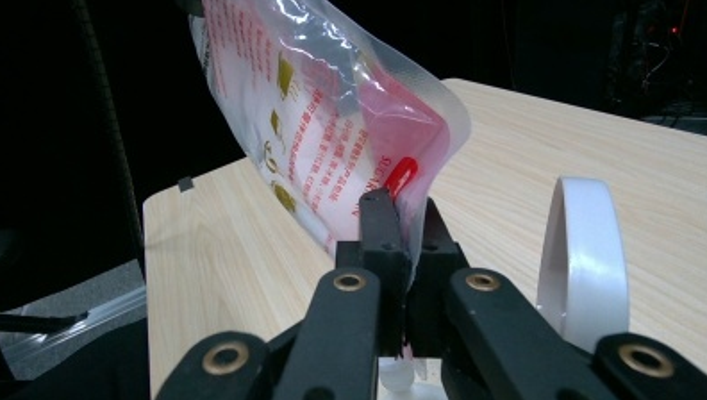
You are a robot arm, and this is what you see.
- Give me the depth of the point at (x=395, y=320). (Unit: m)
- It's about 0.081 m away.
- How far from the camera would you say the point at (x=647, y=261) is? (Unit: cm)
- The depth is 30.1 cm.
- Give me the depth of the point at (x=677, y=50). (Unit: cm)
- I'd say 156.9 cm.
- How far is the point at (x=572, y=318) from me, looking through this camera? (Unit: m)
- Close to 0.089 m.
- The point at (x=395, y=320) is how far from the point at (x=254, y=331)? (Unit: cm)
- They're about 27.9 cm apart.
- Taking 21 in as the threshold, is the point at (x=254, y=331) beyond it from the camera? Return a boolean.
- False
